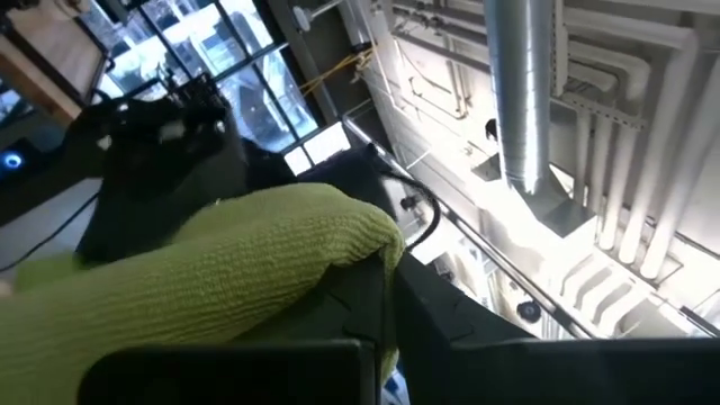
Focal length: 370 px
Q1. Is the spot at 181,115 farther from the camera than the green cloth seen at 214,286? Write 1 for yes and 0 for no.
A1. 1

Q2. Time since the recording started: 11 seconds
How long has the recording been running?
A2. The recording has been running for 11 seconds.

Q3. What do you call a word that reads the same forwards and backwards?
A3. A palindrome

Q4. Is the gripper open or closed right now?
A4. The gripper looks closed, or nearly so, with its fingers pinched on some fabric.

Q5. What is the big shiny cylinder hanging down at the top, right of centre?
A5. A metal air duct

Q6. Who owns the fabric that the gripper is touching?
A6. Can't tell from a photo

